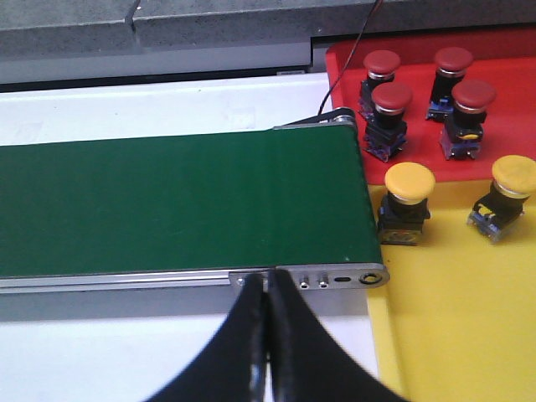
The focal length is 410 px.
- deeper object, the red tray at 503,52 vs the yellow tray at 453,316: red tray
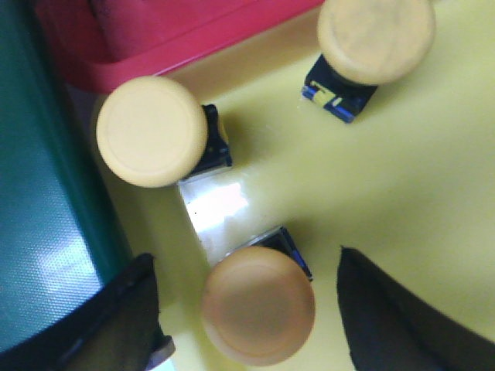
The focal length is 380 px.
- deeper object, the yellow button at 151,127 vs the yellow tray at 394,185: yellow tray
